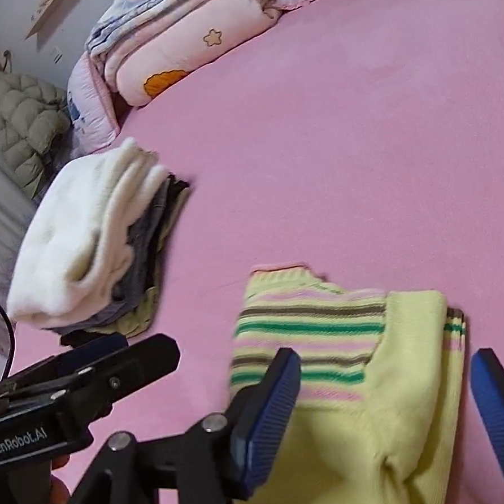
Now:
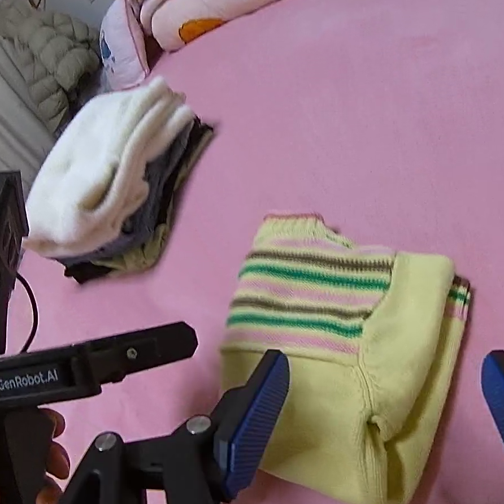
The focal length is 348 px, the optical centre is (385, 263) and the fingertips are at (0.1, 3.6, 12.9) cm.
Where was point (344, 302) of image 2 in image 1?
[343, 349]
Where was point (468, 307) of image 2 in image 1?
[464, 337]
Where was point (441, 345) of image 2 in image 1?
[443, 379]
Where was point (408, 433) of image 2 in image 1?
[425, 469]
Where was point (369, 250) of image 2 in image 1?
[360, 294]
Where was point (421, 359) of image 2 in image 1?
[426, 396]
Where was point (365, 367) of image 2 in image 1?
[372, 411]
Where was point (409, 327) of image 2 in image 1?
[410, 366]
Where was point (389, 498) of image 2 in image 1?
out of view
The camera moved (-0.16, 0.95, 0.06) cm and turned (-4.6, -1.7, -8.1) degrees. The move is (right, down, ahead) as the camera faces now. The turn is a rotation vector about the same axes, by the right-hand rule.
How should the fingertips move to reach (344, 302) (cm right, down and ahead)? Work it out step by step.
Same point in image 1: (343, 349)
Lens distortion: too large to triangulate
Depth ≈ 22.8 cm
Right of the camera = (x - centre x) × depth / focal length = (344 - 385) × 22.8 / 348 = -2.7 cm
Down from the camera = (y - centre y) × depth / focal length = (302 - 263) × 22.8 / 348 = 2.6 cm
Offset = (right, down, depth) - fingertips = (-2.7, 2.6, 22.8) - (0.1, 3.6, 12.9) = (-2.8, -1.0, 9.9) cm
Would closing now pinch that exact spot? no
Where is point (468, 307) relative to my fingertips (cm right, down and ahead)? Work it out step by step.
Same point in image 1: (464, 337)
Lens distortion: too large to triangulate
Depth ≈ 24.1 cm
Right of the camera ≈ 5.9 cm
Down from the camera ≈ 3.2 cm
Offset = (right, down, depth) - fingertips = (5.9, 3.2, 24.1) - (0.1, 3.6, 12.9) = (5.8, -0.4, 11.2) cm
Would closing now pinch that exact spot? no
